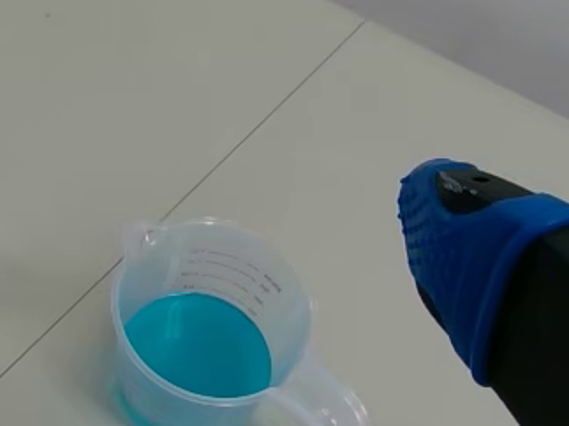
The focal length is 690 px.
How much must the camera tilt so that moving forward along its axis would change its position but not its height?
49 degrees

